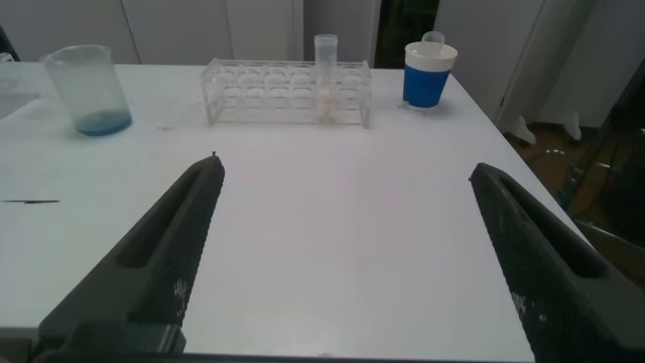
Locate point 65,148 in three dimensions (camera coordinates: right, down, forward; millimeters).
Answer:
(-342, -49, 435)

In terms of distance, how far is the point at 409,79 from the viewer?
51.0cm

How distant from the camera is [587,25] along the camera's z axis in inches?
60.86

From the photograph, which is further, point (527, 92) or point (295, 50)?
point (527, 92)

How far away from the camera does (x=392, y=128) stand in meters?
0.485

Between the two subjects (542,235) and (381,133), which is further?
(381,133)

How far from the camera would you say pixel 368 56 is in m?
1.210

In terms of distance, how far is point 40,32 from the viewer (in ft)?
3.989

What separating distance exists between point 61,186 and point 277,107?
0.295 metres

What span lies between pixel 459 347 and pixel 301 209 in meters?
0.191

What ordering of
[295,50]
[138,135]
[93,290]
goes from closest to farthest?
[93,290], [138,135], [295,50]

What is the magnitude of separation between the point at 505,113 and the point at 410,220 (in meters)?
1.569

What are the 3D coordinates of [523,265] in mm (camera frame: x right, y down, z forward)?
(53, 21, 85)

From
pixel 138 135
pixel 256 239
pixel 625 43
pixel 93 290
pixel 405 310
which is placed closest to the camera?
pixel 93 290

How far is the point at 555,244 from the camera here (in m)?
0.082

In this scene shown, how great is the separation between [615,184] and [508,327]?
1496 millimetres

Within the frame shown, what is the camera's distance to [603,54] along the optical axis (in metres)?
1.602

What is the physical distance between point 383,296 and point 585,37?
1.968 m

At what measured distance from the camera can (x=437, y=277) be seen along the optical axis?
28.9cm

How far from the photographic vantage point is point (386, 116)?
1.684ft

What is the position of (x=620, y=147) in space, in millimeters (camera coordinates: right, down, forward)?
(1341, -167, 1445)

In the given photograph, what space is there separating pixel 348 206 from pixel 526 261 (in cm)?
27.5

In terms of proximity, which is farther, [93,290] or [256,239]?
[256,239]
